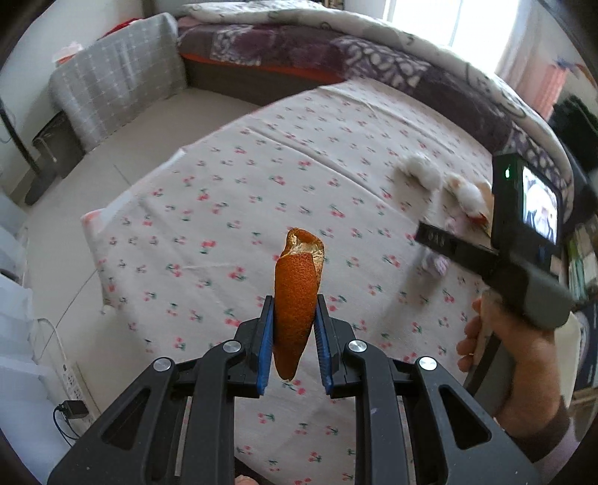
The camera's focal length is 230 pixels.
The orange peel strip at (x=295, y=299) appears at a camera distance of 10.7 cm.
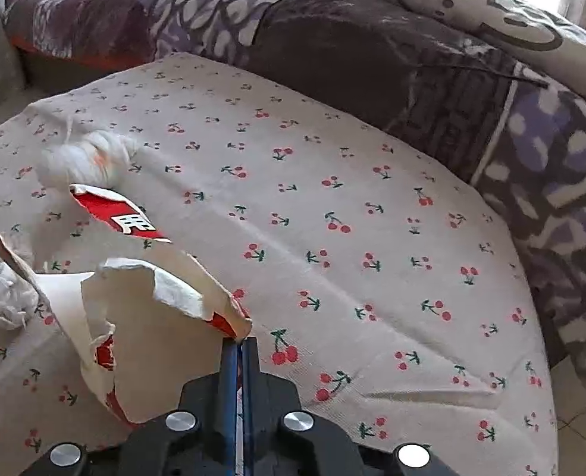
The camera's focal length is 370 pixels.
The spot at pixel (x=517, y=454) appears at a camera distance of 13.6 cm.
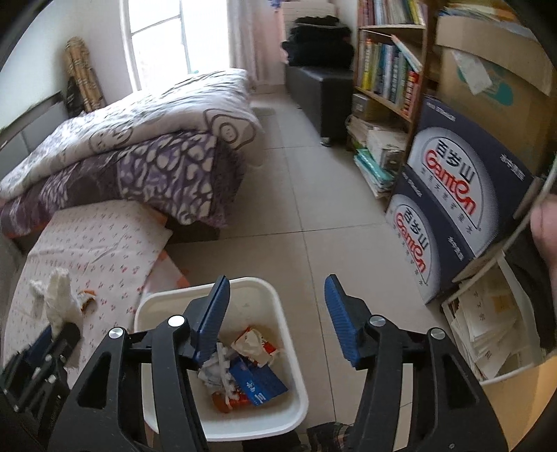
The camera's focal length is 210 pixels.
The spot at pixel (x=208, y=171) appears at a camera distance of 47.8 cm.
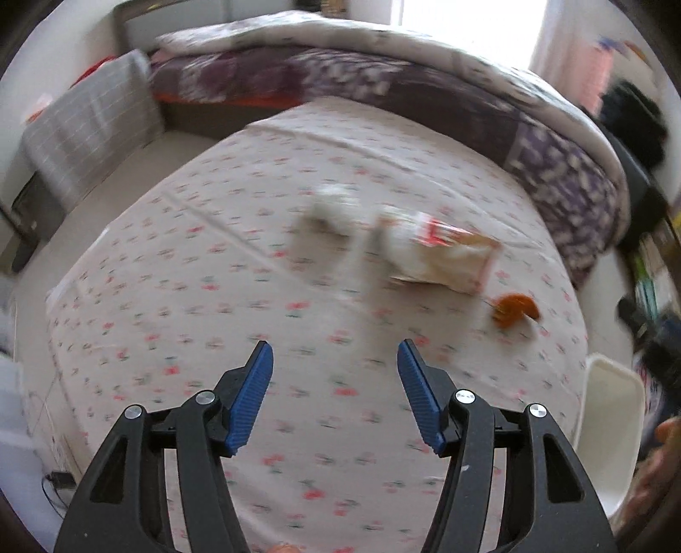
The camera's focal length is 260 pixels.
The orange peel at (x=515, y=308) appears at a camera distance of 20.5 cm.
